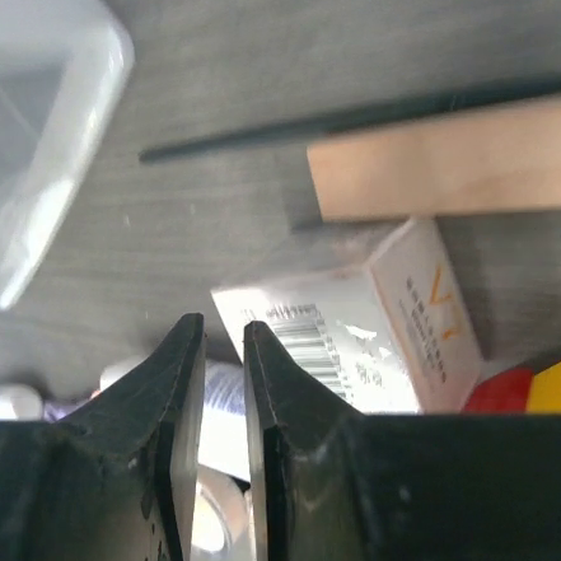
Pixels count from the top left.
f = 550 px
- Suppose an object were set at the exact midpoint of the thin black stick at pixel 363,117 and the tan wooden block at pixel 456,158. Would it show up left of the thin black stick at pixel 363,117 in the image?
= no
- Suppose the tan wooden block at pixel 456,158 and the thin black stick at pixel 363,117 swapped positions. From the camera's view, which side of the tan wooden block at pixel 456,158 would the thin black stick at pixel 363,117 sit on, left or right?
= right
